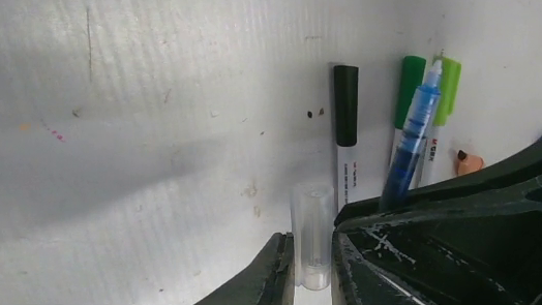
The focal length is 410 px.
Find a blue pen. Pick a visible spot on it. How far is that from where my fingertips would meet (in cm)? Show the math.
Where the fingertips would meet: pixel (313, 241), depth ≈ 14.9 cm
Blue pen: pixel (426, 97), depth ≈ 14.6 cm
Forward = object depth - fingertip depth = 14.6 - 14.9 = -0.3 cm
Right of the fingertips ≈ 4.1 cm
Down from the fingertips ≈ -5.2 cm
Straight-line distance = √(forward² + right² + down²) = √((-0.3)² + 4.1² + (-5.2)²) = 6.6 cm
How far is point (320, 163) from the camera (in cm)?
21.8
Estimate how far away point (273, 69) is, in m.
0.182
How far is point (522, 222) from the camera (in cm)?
15.4
